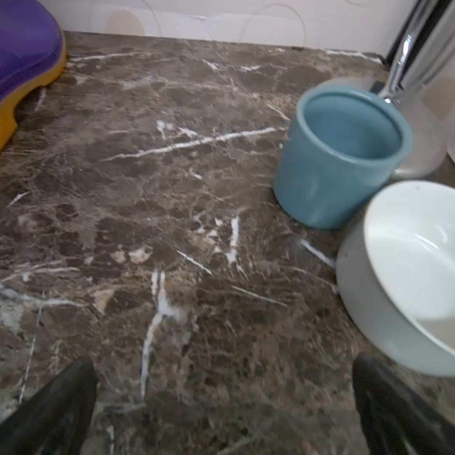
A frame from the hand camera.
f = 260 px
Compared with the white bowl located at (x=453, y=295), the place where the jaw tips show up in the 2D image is lower.
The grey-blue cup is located 7.3 inches from the end effector's fingertips.
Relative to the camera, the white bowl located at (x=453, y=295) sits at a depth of 7.2 inches.
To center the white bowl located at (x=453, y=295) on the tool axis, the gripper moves 6.3 inches to the right and 1.5 inches down.
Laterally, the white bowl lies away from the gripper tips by 6.3 inches to the right.
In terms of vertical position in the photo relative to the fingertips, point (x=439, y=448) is further down.
